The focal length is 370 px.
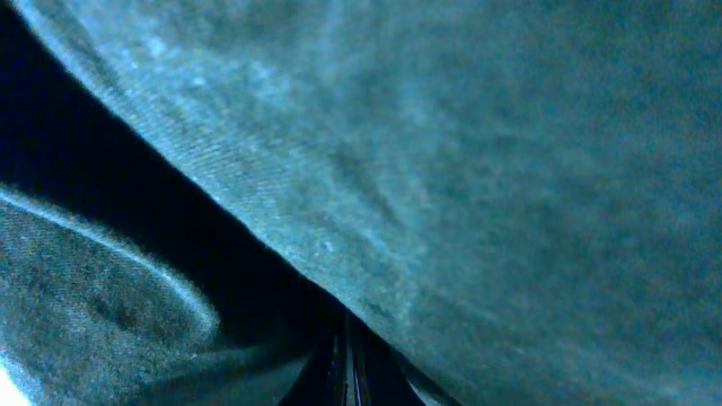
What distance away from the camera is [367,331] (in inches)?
3.26

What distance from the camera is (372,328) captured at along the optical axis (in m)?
0.090

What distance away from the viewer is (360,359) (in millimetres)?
70

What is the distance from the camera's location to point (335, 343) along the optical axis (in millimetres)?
76

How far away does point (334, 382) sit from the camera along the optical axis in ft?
0.202
